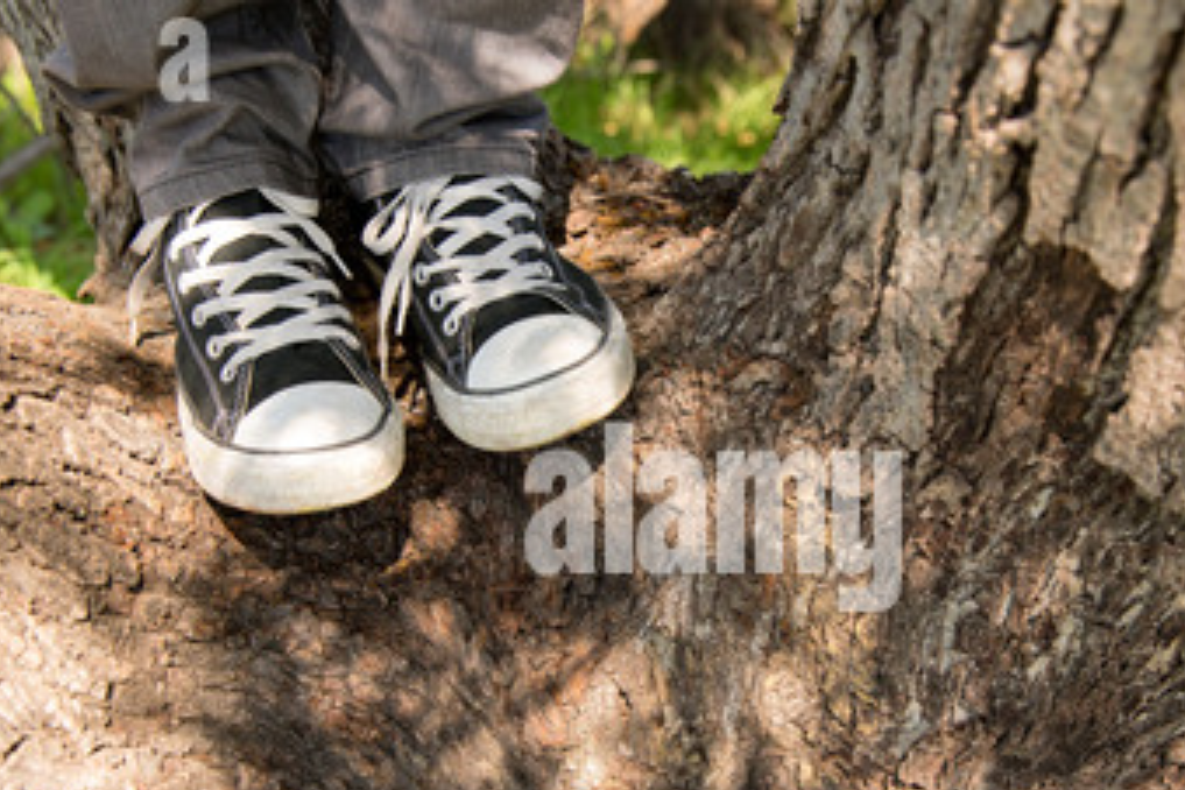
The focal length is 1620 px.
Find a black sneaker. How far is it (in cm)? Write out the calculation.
Location: (270, 361)
Endpoints: (218, 200), (323, 508)
Size in the image = sqrt((323 - 218)^2 + (508 - 200)^2) = 325 px
Physical size ≈ 15.6 cm
Depth = focal length * physical size / size in the image = 1620 * 15.6 / 325 = 77.8 cm
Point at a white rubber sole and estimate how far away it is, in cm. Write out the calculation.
Location: (295, 470)
Endpoints: (194, 473), (400, 470)
Size in the image = sqrt((400 - 194)^2 + (473 - 470)^2) = 206 px
Physical size ≈ 9.6 cm
Depth = focal length * physical size / size in the image = 1620 * 9.6 / 206 = 75.5 cm
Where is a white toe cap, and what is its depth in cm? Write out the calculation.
Location: (309, 417)
Endpoints: (235, 435), (379, 407)
Size in the image = sqrt((379 - 235)^2 + (435 - 407)^2) = 147 px
Physical size ≈ 6.9 cm
Depth = focal length * physical size / size in the image = 1620 * 6.9 / 147 = 76.0 cm
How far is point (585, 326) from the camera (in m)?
0.781
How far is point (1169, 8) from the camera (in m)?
0.584
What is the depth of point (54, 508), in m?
0.753
